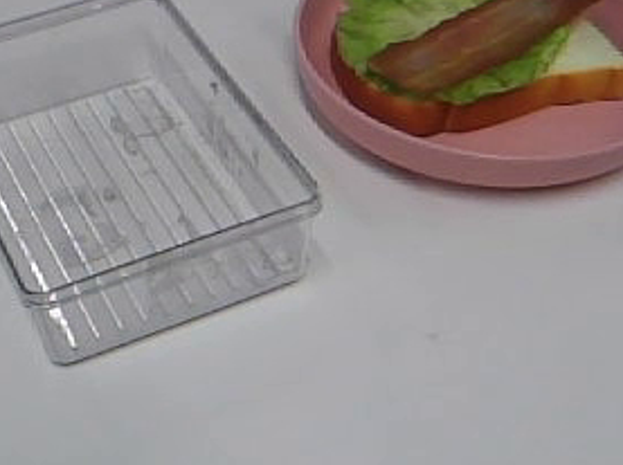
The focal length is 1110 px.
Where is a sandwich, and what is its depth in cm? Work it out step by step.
Position in the image: (464, 48)
Opposite edges: (334, 62), (600, 29)
Size in pixels = sqrt((600 - 334)^2 + (62 - 29)^2) = 268 px
True size: about 13.7 cm
Distance = focal length * true size / size in pixels = 1110 * 13.7 / 268 = 56.7 cm
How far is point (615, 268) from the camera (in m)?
0.497
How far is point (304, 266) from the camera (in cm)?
49.4
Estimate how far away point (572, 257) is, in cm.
50.3
